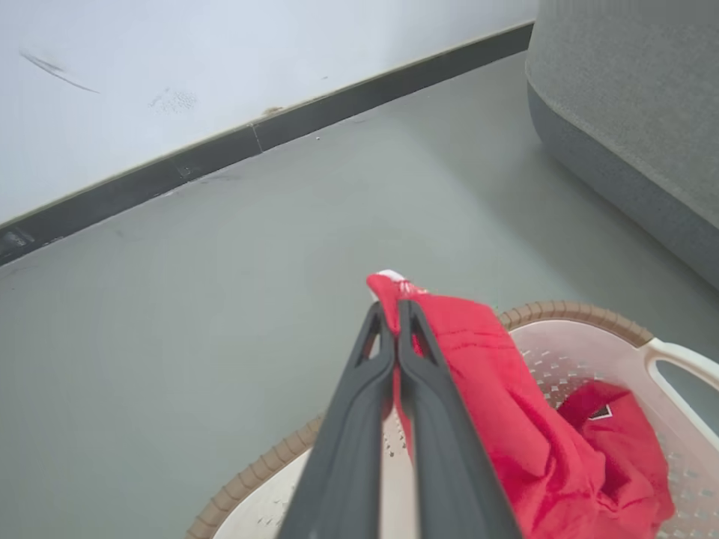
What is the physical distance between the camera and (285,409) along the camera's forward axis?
39.6 centimetres

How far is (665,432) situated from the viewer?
7.81 inches

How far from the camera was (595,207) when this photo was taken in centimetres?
48.6

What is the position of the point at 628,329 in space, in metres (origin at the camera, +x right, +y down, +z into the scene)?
(0.160, 0.036, 0.197)

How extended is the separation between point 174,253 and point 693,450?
0.580 meters

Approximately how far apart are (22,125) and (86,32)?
5.15 inches

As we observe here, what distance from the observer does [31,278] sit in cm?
53.2

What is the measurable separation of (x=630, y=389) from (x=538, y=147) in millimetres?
460

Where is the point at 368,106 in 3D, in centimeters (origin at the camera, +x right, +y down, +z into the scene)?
(1.5, -27.4, 62.2)

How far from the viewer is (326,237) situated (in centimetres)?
51.3

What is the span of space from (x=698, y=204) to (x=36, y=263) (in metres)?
0.797

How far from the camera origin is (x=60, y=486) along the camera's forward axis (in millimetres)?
380

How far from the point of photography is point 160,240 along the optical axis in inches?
21.30

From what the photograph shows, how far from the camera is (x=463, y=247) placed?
481 mm

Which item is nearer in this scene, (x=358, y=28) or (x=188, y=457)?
(x=188, y=457)

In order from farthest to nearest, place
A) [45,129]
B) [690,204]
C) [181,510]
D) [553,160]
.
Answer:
[553,160], [45,129], [181,510], [690,204]

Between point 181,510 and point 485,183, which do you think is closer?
point 181,510

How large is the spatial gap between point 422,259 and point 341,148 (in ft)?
0.815

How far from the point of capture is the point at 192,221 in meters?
0.553

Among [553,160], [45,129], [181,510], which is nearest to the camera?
[181,510]

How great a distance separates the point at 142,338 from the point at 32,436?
0.148 m

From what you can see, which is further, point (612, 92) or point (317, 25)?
point (317, 25)

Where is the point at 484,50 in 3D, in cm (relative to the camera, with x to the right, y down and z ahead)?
(22.9, -40.3, 65.2)
